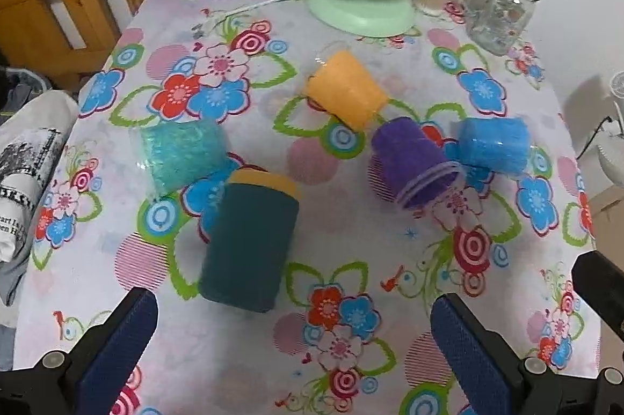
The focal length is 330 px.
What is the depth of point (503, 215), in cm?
32.3
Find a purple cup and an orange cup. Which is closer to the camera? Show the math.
Purple cup: at (418, 173), depth ≈ 26.4 cm
Orange cup: at (340, 87), depth ≈ 31.0 cm
Depths: 26.4 < 31.0
Closer: purple cup
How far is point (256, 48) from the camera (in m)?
0.401
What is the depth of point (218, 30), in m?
0.413
